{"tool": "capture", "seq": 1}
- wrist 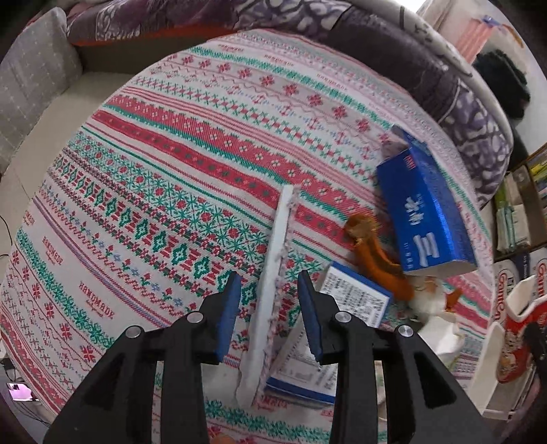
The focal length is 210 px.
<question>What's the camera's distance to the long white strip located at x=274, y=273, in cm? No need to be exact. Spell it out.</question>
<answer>twelve centimetres</answer>
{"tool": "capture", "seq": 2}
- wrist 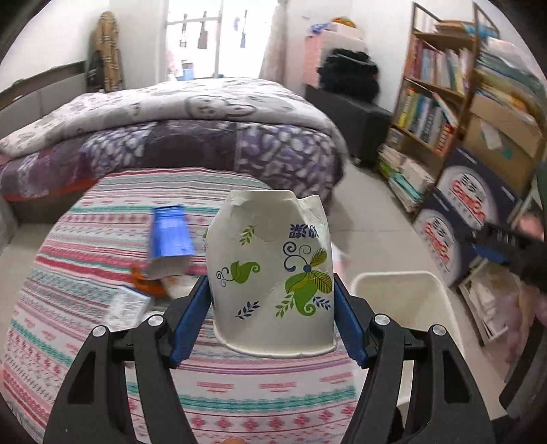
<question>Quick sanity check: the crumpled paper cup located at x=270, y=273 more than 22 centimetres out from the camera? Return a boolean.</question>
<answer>false</answer>
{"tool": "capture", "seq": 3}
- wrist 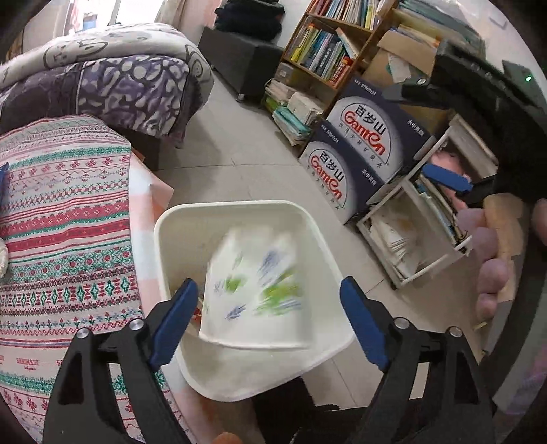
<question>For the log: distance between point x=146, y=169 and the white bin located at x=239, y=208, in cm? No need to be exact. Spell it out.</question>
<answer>fifteen centimetres</answer>
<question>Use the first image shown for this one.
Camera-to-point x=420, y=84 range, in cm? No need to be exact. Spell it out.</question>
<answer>twenty-four centimetres</answer>
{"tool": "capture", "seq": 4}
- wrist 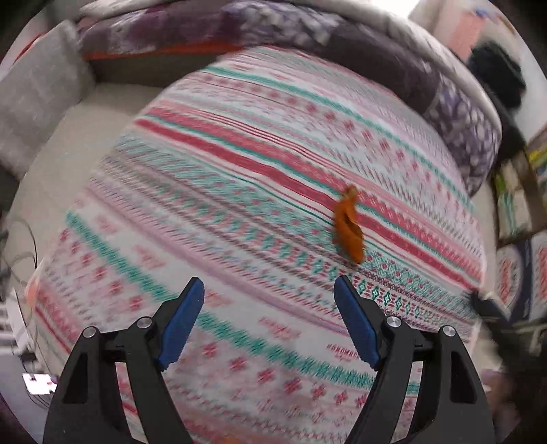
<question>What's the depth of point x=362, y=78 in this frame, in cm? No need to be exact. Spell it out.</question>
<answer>thirty-two centimetres</answer>
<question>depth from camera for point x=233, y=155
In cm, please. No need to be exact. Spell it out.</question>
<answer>twenty-three centimetres</answer>
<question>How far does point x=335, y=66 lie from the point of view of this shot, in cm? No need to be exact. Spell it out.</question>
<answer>thirty-two centimetres</answer>
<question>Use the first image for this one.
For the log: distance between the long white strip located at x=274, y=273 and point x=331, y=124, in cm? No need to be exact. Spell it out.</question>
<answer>sixteen centimetres</answer>
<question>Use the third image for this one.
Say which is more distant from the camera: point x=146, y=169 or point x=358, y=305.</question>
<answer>point x=146, y=169</answer>
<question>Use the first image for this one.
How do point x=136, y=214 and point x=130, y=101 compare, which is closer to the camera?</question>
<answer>point x=136, y=214</answer>
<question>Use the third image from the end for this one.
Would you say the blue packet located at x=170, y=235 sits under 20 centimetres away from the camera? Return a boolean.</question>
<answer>false</answer>
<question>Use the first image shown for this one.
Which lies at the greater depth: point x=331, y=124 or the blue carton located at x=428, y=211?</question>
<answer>point x=331, y=124</answer>
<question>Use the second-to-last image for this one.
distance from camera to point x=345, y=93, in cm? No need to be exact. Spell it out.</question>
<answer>sixty-four centimetres</answer>
